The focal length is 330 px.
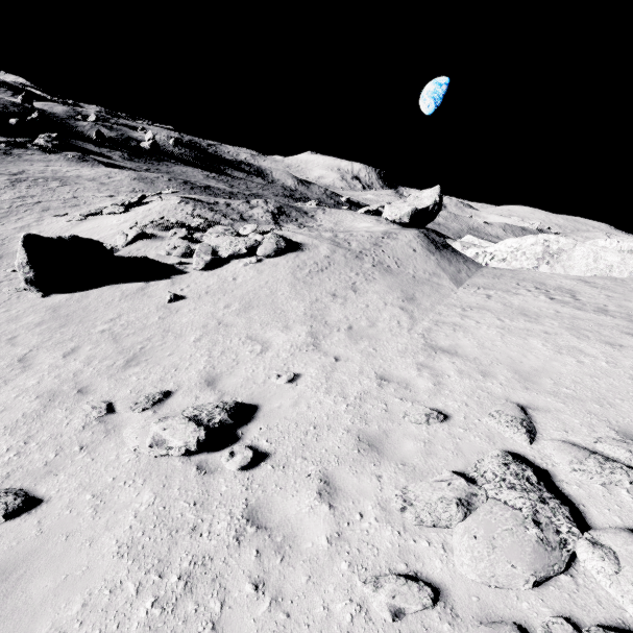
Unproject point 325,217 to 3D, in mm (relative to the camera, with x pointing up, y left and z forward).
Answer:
(8954, -888, 30358)

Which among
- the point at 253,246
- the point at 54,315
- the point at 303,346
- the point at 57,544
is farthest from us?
the point at 253,246

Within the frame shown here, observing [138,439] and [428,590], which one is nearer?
[428,590]

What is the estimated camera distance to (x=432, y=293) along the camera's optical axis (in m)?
13.5

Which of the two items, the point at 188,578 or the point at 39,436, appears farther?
the point at 39,436

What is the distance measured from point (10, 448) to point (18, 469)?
74 centimetres

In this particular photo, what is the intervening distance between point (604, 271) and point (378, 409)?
1636cm

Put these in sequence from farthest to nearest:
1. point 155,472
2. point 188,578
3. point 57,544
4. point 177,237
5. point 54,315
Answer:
point 177,237 → point 54,315 → point 155,472 → point 57,544 → point 188,578

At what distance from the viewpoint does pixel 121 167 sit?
53.6m

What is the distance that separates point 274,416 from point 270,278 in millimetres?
8327

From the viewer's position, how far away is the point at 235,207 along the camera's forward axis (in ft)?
89.0

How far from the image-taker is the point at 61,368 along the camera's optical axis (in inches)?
336

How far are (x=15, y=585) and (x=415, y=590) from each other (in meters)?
4.60

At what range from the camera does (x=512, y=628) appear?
311cm

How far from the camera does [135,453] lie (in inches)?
228

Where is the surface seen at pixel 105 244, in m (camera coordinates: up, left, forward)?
(3.61, 10.58, 16.96)

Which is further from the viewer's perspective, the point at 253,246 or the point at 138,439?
the point at 253,246

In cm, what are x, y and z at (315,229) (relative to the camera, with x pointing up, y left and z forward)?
(632, 5, 2452)

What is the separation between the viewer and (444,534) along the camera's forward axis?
4076mm

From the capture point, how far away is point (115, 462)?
18.4 feet

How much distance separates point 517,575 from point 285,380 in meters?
5.16

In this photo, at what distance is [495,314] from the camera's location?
1111 cm

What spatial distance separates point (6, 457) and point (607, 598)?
875cm
